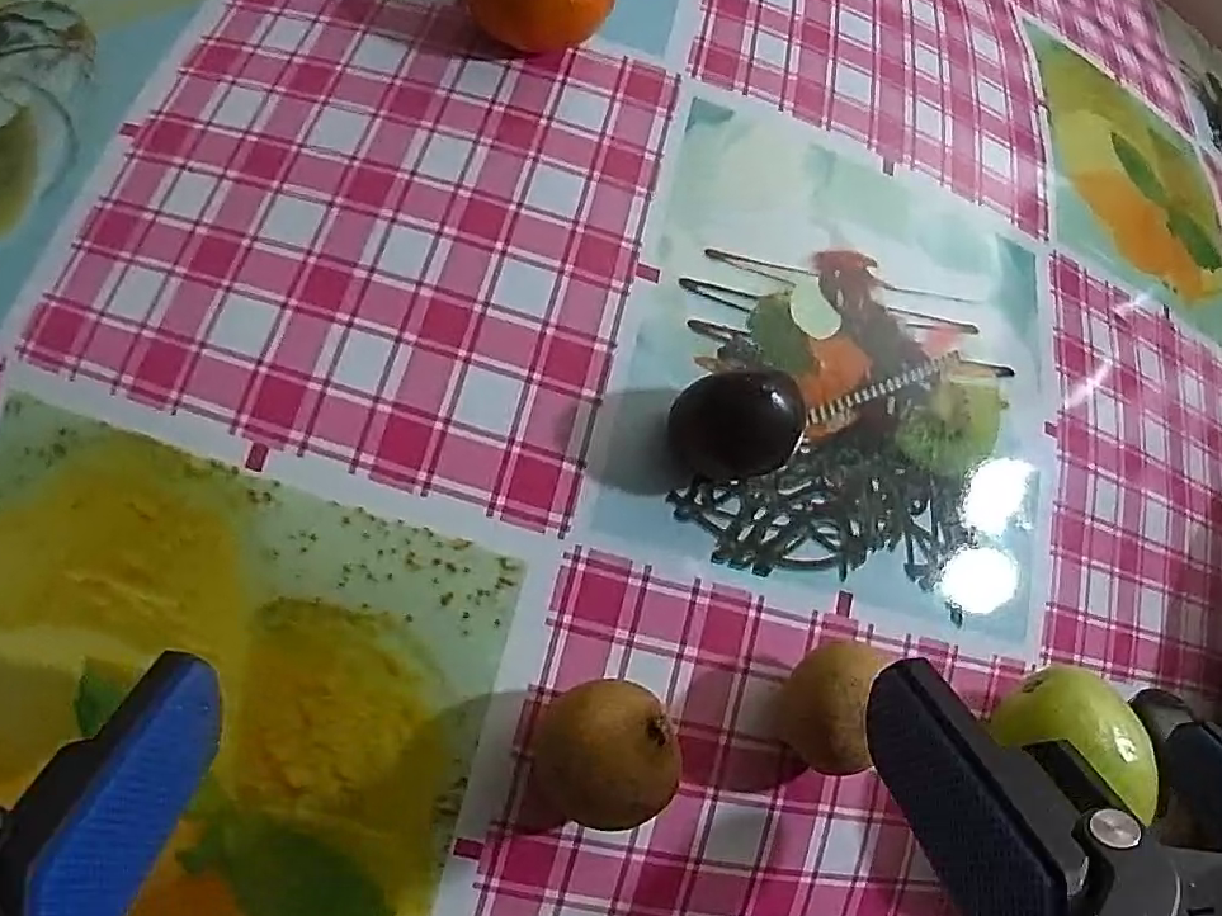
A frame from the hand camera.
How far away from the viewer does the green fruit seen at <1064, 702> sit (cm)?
12.7
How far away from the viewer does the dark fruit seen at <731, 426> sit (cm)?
14.1
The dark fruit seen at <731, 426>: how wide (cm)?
2.7
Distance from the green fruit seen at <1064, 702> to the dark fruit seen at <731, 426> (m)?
0.093
